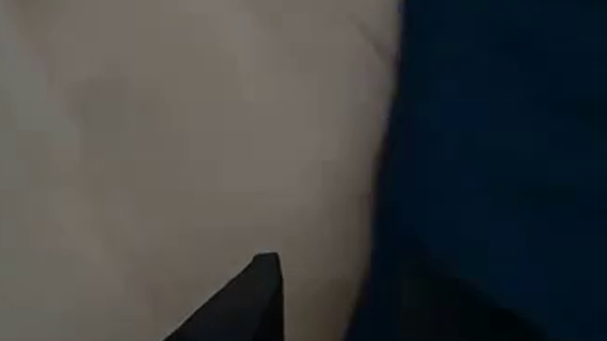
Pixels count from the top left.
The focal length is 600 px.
Input: Is it more than 20 cm from the camera to the spot at (379, 196)?
Output: Nope.
Input: The spot at (310, 61) — depth? [cm]
Output: 13.0
Input: Tell me how far into the scene the spot at (119, 238) sits, measured from the camera. [cm]
Output: 12.7
Input: The spot at (388, 11) from the spot at (310, 61), distance? [cm]
Output: 2.0
